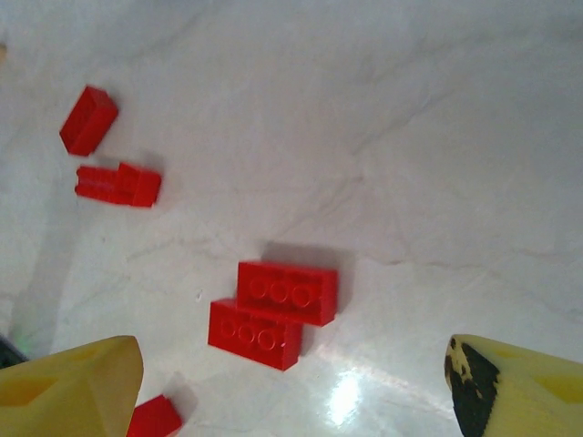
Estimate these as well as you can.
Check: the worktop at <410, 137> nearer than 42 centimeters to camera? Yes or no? Yes.
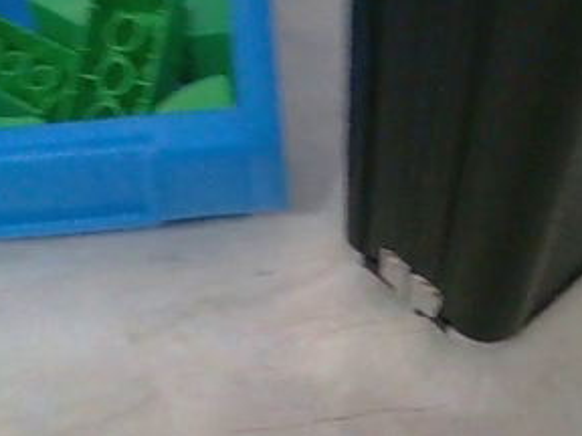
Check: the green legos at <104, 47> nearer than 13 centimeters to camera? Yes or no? No.
